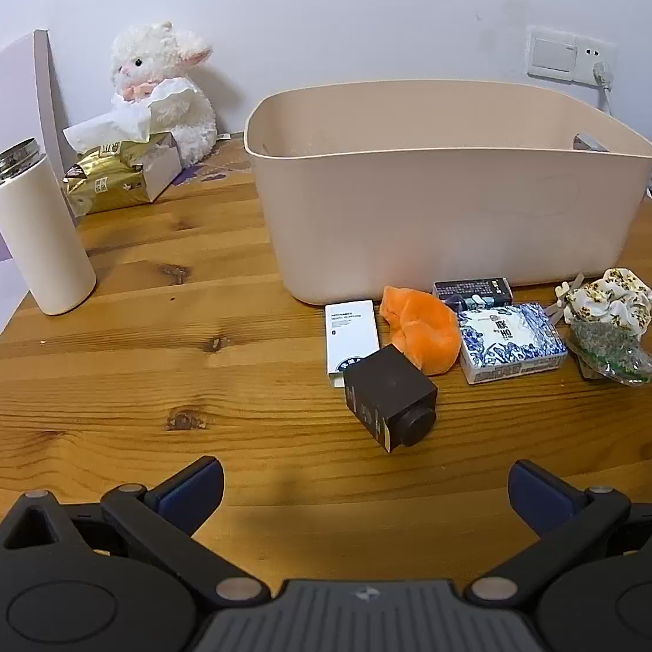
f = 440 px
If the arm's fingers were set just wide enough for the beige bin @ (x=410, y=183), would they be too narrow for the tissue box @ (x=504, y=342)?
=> no
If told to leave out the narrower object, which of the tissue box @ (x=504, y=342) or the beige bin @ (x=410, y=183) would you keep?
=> the beige bin
